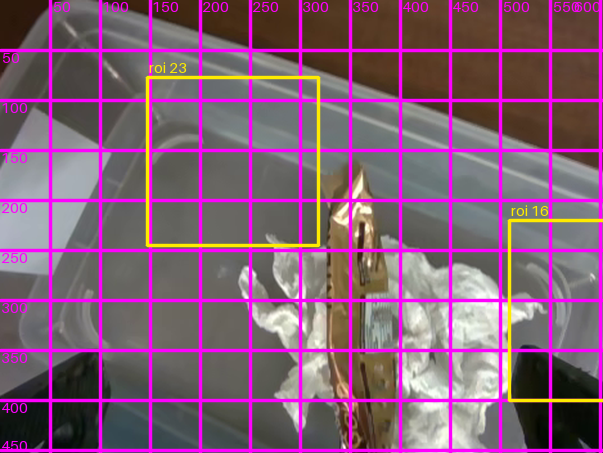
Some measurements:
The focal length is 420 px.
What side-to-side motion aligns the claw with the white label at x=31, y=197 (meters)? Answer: left: 0.146 m
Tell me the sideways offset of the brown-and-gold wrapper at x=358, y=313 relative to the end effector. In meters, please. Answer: right: 0.023 m
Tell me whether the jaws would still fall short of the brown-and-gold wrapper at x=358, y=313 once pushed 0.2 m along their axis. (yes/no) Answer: no
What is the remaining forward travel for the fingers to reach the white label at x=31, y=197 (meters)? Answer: ~0.128 m
